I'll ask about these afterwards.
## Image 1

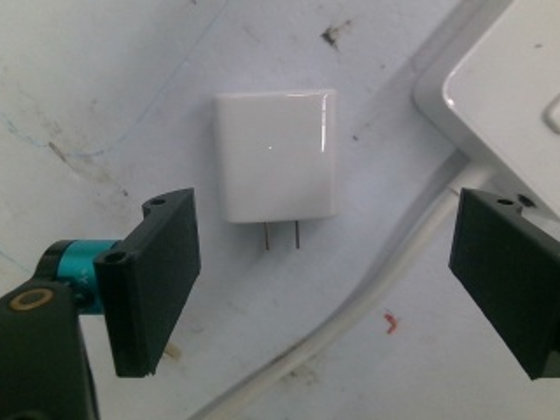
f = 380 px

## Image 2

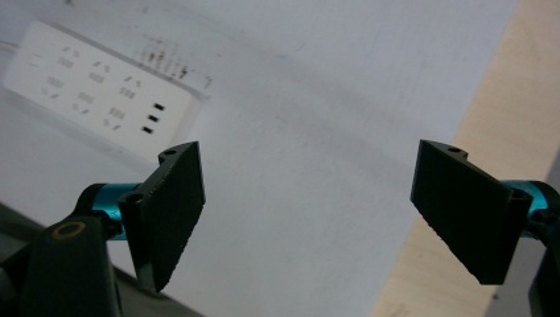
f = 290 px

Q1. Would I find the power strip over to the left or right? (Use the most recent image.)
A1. left

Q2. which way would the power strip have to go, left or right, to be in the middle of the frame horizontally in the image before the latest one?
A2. left

